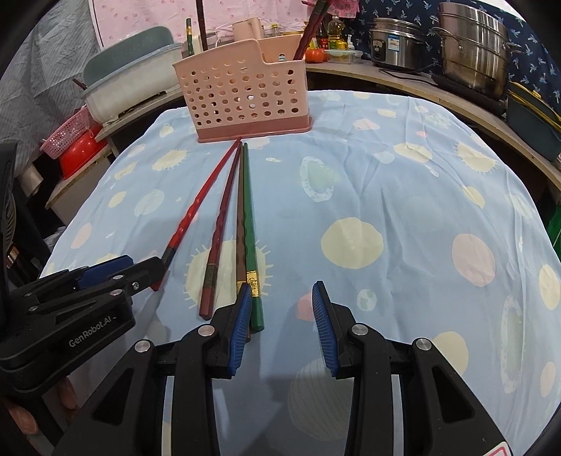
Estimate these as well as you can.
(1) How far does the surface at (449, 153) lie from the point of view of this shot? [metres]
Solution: ~0.206 meters.
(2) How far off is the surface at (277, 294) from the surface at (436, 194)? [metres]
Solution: ~0.172 meters.
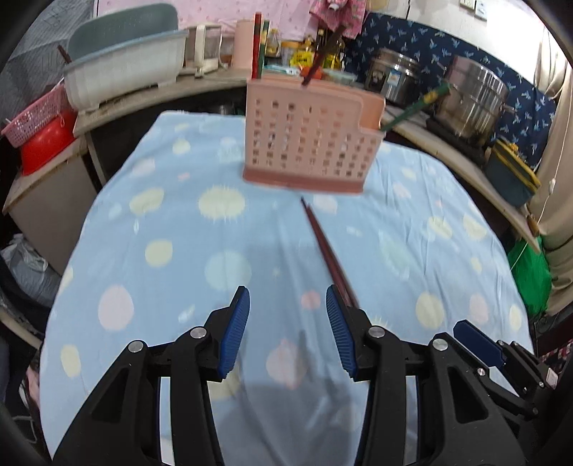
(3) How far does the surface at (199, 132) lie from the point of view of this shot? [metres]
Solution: ~0.374 meters.
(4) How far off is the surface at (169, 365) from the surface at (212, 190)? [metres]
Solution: ~0.254 meters.
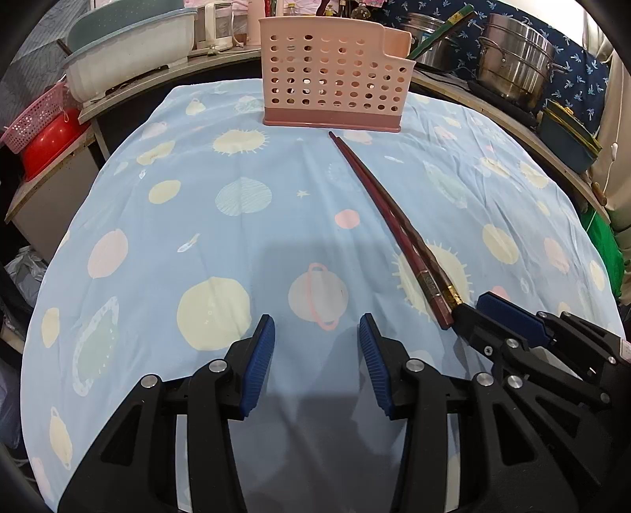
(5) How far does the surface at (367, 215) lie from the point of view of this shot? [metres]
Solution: ~0.182 meters.
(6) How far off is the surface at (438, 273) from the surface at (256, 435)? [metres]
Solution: ~0.143 meters.
